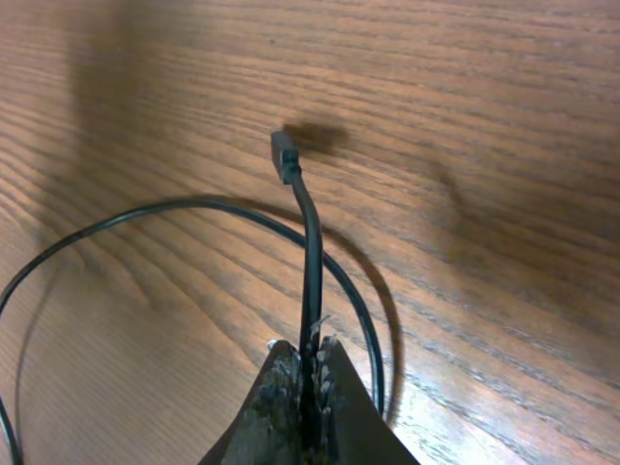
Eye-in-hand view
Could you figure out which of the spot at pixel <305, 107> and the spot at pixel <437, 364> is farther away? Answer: The spot at pixel <305, 107>
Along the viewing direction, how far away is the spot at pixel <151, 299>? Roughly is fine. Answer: 222 millimeters
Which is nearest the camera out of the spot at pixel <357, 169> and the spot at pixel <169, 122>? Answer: The spot at pixel <357, 169>
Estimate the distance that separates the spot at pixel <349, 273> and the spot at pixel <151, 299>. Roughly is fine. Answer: 113 millimeters
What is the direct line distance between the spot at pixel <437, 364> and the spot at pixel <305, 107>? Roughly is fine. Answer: 125 millimeters
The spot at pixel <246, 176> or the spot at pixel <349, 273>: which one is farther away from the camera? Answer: The spot at pixel <246, 176>
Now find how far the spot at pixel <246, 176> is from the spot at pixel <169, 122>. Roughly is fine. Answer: 66 millimeters
